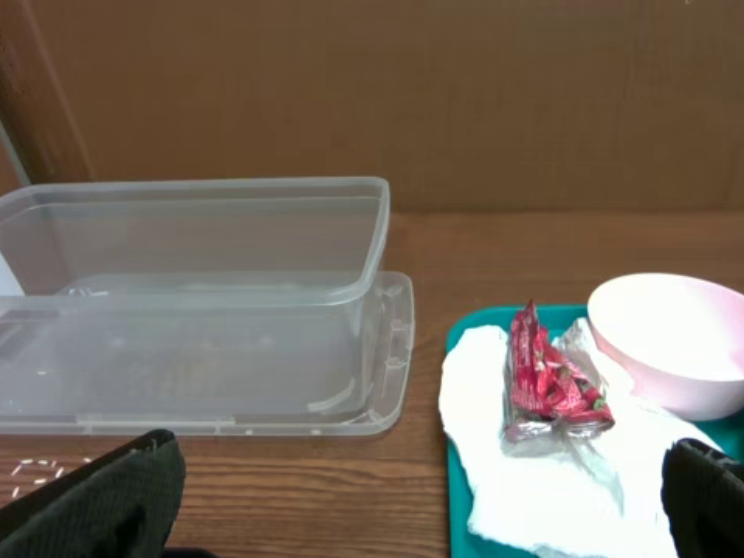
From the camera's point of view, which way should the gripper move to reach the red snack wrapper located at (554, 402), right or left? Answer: right
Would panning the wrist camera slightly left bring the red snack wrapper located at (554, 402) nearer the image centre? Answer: no
